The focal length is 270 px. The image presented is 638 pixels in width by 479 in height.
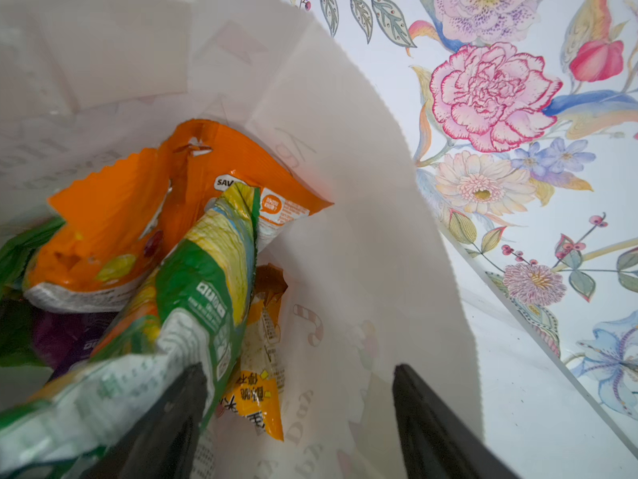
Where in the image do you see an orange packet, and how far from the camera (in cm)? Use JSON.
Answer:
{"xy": [118, 224], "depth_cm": 10.9}

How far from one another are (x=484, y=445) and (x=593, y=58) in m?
0.418

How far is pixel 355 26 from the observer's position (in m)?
0.415

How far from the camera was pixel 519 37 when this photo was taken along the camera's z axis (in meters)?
0.325

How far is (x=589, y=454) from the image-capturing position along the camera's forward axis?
18.59 inches

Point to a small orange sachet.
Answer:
(259, 393)

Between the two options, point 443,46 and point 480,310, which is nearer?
point 443,46

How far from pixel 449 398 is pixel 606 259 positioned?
0.466m

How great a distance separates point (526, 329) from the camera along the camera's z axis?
1.664 feet

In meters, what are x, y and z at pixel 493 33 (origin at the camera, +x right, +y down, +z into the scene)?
(0.211, -0.234, 0.335)

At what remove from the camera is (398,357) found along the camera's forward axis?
0.457 ft

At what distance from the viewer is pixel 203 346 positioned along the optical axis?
8.7 centimetres

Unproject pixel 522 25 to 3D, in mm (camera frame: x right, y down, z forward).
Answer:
(233, -229, 319)

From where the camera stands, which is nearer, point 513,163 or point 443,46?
point 443,46

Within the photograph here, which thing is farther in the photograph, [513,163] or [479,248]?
[479,248]

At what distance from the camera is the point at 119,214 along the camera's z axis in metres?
0.108

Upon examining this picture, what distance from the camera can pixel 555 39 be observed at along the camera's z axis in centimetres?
31.2

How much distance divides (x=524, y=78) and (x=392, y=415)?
403 mm

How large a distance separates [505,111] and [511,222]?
6.66 inches
